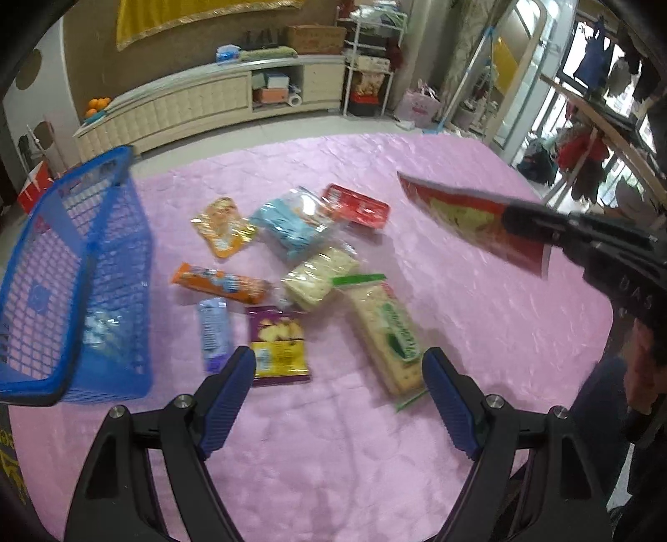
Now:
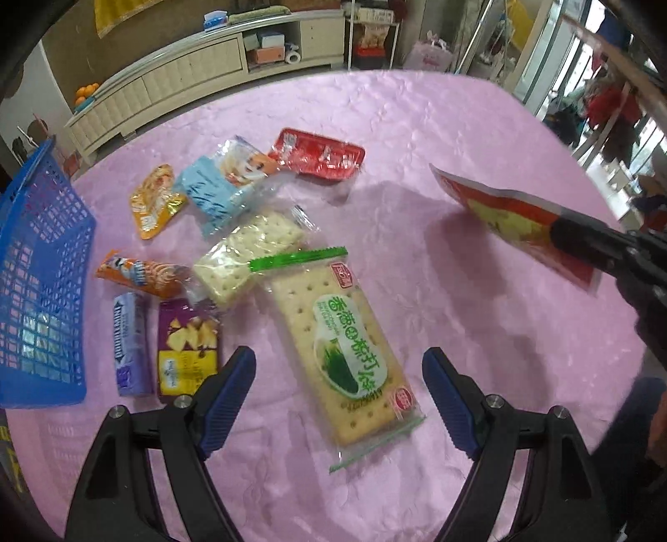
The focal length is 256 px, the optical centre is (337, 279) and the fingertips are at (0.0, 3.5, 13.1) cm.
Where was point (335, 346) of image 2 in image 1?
[391, 331]
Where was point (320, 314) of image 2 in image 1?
[380, 312]
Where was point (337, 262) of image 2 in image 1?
[383, 283]
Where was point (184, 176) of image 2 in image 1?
[263, 212]
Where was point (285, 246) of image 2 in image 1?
[348, 270]
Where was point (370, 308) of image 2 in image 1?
[405, 311]
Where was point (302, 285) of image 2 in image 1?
[367, 295]
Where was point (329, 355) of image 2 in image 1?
[388, 335]
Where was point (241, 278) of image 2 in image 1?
[325, 290]
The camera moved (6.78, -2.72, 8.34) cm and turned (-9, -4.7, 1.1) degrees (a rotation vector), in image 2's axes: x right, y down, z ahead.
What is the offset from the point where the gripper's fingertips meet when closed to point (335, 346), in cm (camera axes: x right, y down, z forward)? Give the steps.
Same point in image 1: (391, 331)
Lens distortion: small
Without the rotation = (391, 331) rotated by (9, 4.7, -1.1) degrees = (413, 289)
Shift in x = 413 - 335 = 78 px
Pixels from centre = 413 - 337 = 76 px
Depth = (focal length * move right - pixels from centre * move ahead) / shift = (256 * 6.78 - 76 * 8.34) / 78 = (1735.68 - 633.84) / 78 = 1101.84 / 78 = 14.1 cm
Right of the camera = (x - centre x) * depth / focal length = (335 - 337) * 14.1 / 256 = -0.1 cm
Down from the camera = (y - centre y) * depth / focal length = (346 - 279) * 14.1 / 256 = 3.7 cm
From the fingertips = (right, down, depth) - fingertips = (-0.1, 3.7, 14.1) - (0.0, 3.5, 13.1) = (-0.1, 0.2, 1.0) cm
Between the fingers? maybe
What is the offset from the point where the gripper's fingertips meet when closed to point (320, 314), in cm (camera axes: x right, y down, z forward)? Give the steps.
Same point in image 1: (380, 312)
Lens distortion: small
Without the rotation = (380, 312) rotated by (9, 4.7, -1.1) degrees = (402, 271)
Shift in x = 402 - 320 = 82 px
Pixels from centre = 402 - 337 = 65 px
Depth = (focal length * move right - pixels from centre * move ahead) / shift = (256 * 6.78 - 65 * 8.34) / 82 = (1735.68 - 542.1) / 82 = 1193.58 / 82 = 14.6 cm
Right of the camera = (x - centre x) * depth / focal length = (320 - 337) * 14.6 / 256 = -1.0 cm
Down from the camera = (y - centre y) * depth / focal length = (314 - 279) * 14.6 / 256 = 2.0 cm
From the fingertips = (right, down, depth) - fingertips = (-1.0, 2.0, 14.6) - (0.0, 3.5, 13.1) = (-1.0, -1.5, 1.5) cm
Between the fingers? no
